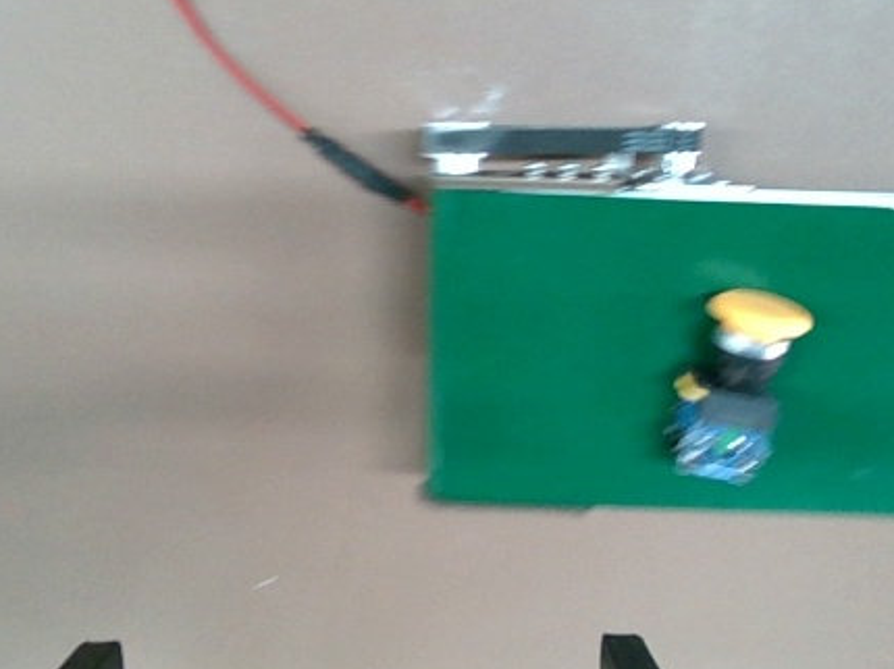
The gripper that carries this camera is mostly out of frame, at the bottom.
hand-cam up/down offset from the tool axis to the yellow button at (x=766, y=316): 6.1 centimeters up
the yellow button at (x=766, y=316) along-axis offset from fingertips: 18.1 centimeters
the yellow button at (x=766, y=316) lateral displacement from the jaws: 15.7 centimeters right
